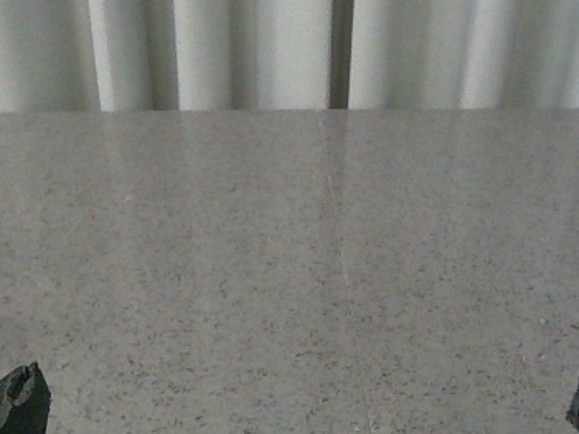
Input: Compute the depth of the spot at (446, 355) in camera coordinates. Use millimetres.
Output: 354 millimetres
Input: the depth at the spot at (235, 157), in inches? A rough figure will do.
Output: 23 inches
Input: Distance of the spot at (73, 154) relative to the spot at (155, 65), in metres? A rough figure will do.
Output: 0.18 metres
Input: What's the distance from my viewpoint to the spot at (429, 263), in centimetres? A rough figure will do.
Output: 43 centimetres
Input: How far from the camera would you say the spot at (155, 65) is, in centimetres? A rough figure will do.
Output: 70 centimetres
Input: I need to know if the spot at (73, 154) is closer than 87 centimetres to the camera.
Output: yes
